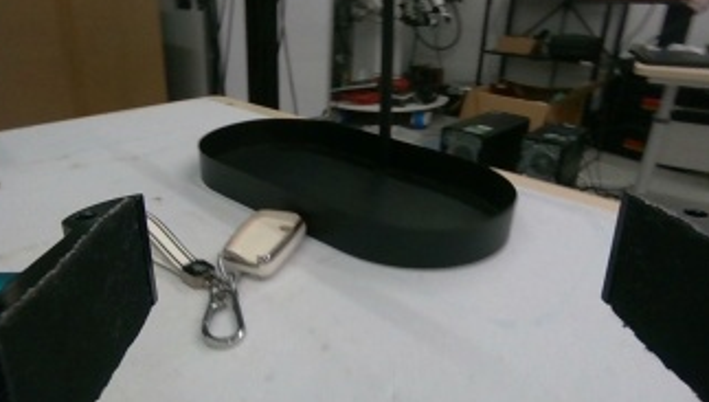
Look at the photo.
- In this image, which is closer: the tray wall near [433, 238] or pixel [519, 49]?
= tray wall near [433, 238]
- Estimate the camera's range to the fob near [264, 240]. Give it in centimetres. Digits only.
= 30.3
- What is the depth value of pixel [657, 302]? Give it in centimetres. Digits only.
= 8.2
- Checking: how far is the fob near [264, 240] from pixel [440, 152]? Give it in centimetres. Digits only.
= 19.3
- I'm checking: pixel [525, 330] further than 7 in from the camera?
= yes
